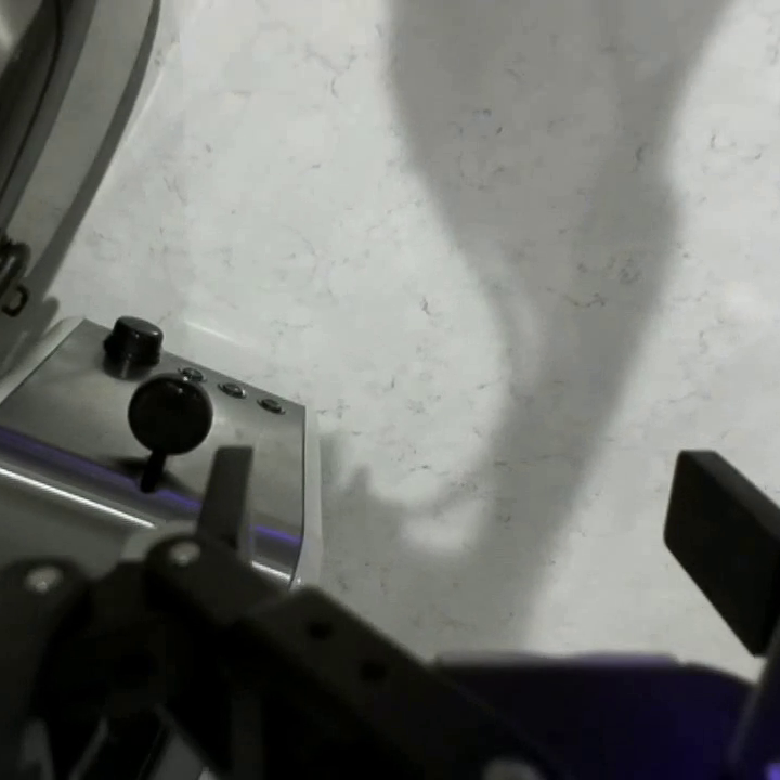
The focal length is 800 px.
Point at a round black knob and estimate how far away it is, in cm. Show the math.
Position in the image: (171, 407)
Edges: (128, 414), (212, 414)
Apparent size = 212 − 128 = 84 px
Real size ≈ 3.2 cm
Distance from the camera = focal length × real size / apparent size = 800 × 3.2 / 84 = 30.5 cm
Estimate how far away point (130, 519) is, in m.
0.284
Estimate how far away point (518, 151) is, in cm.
42.1
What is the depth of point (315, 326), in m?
0.453
